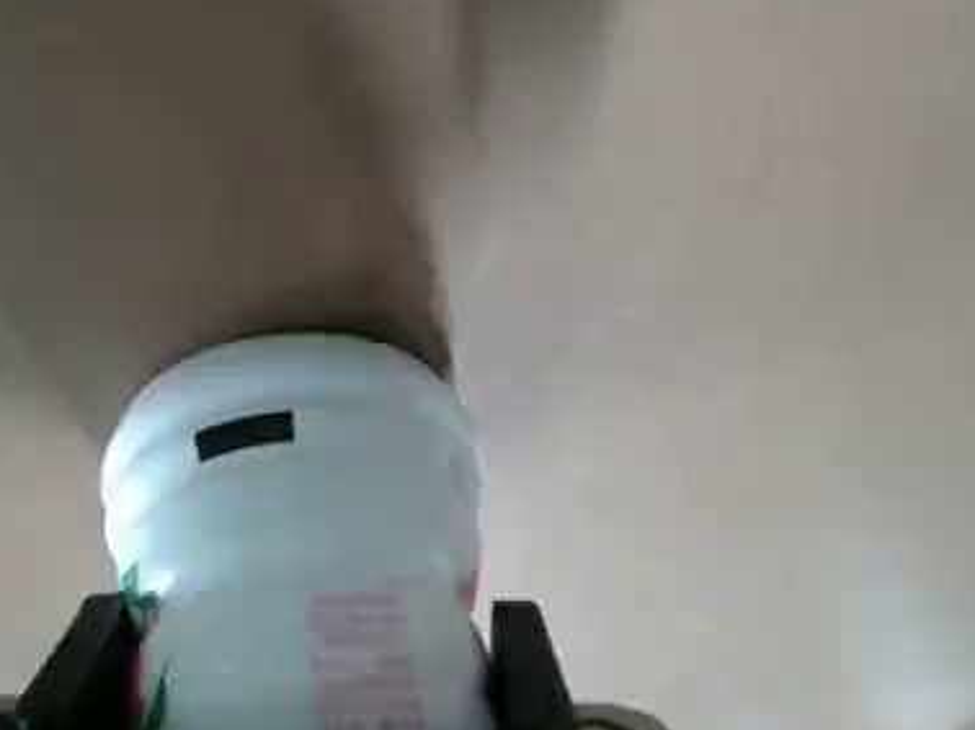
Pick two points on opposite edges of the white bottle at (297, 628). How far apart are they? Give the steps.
Physical size ≈ 4.3 cm
Edge pixels: (145, 628), (470, 628)
Size in pixels = 470 − 145 = 325 px
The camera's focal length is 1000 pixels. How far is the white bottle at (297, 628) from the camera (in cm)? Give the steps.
Distance = focal length × physical size / size in pixels = 1000 × 4.3 / 325 = 13.2 cm
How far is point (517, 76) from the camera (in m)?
0.118
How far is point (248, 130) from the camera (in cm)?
11.9
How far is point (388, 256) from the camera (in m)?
0.143
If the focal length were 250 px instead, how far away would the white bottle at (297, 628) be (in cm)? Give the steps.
Distance = focal length × physical size / size in pixels = 250 × 4.3 / 325 = 3.3 cm
